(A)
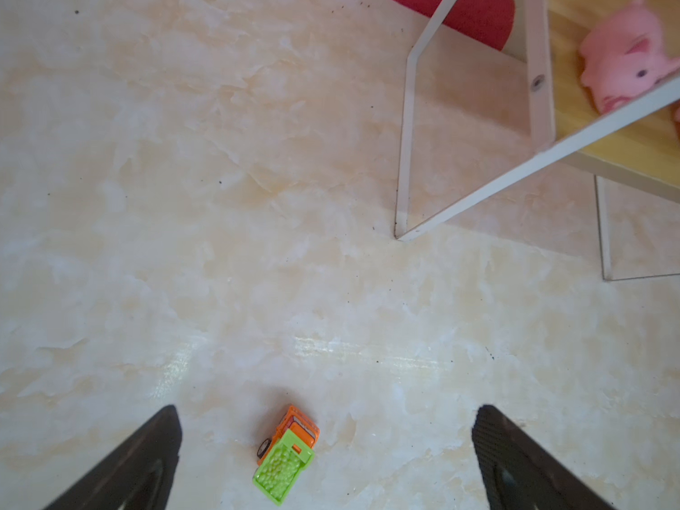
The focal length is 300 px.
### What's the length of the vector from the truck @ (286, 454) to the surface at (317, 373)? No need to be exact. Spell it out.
Six centimetres

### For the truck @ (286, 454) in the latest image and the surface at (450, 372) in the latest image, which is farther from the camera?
The surface at (450, 372) in the latest image

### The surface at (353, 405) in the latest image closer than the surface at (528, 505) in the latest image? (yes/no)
No

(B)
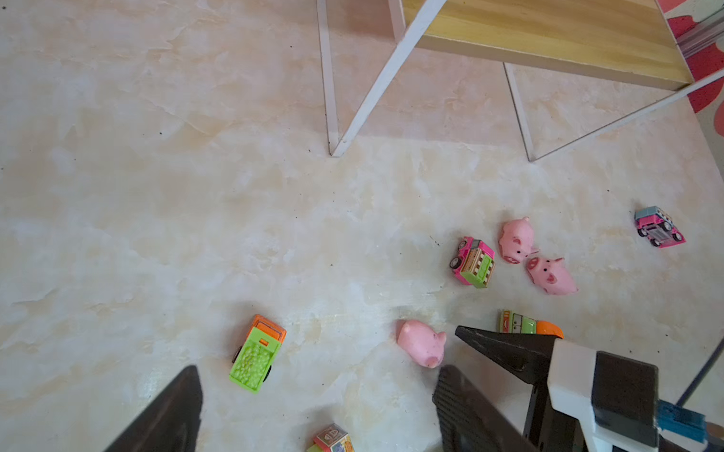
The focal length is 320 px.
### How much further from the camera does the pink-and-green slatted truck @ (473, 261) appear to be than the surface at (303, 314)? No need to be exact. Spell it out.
Five centimetres

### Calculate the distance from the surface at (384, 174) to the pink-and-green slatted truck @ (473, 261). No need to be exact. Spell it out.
Twelve centimetres

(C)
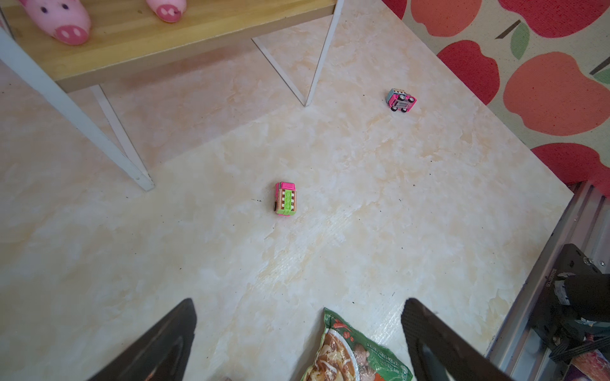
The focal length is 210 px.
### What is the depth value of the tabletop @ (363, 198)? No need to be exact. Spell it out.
Thirty-five centimetres

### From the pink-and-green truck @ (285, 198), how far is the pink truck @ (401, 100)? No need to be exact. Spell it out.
Thirty-one centimetres

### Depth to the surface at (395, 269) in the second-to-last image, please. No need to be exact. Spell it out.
Thirty-four centimetres

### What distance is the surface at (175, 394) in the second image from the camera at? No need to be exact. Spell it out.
Eight centimetres

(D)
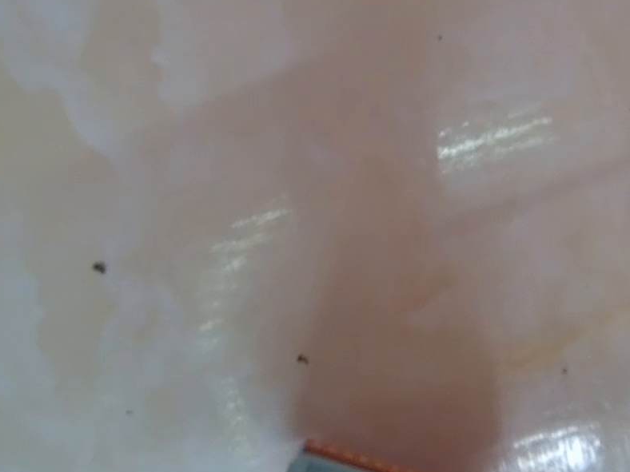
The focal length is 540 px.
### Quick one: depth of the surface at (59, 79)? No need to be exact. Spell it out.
Eleven centimetres

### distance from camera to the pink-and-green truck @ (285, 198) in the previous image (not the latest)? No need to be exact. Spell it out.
Twenty-nine centimetres

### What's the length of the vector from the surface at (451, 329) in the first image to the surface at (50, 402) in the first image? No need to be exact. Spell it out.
Thirty-two centimetres

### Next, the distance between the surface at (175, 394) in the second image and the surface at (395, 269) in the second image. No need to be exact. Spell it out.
Twenty-eight centimetres

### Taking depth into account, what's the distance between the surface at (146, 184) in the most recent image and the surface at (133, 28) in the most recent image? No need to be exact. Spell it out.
Three centimetres

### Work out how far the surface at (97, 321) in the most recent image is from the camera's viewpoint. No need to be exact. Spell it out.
Eleven centimetres

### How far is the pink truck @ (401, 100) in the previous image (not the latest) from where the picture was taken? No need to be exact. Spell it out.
Forty-two centimetres

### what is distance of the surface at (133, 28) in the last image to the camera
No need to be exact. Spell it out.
Ten centimetres

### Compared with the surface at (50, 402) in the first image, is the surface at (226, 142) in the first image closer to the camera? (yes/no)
No

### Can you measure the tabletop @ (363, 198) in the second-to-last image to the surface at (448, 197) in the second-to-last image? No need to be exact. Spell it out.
Seventeen centimetres

